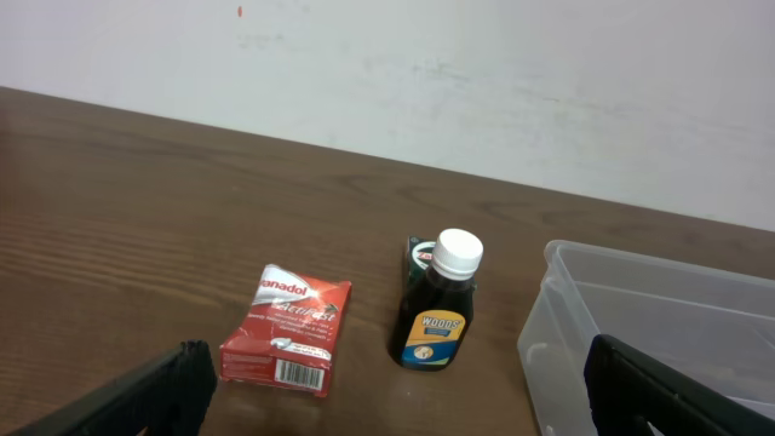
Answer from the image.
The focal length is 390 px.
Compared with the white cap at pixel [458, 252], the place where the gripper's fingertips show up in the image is lower.
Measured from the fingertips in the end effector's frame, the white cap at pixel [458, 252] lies 4 cm to the right, 5 cm down and 14 cm forward.
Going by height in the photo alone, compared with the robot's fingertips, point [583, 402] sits lower.
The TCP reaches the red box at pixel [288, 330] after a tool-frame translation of 7 cm to the left, 11 cm down and 13 cm forward.
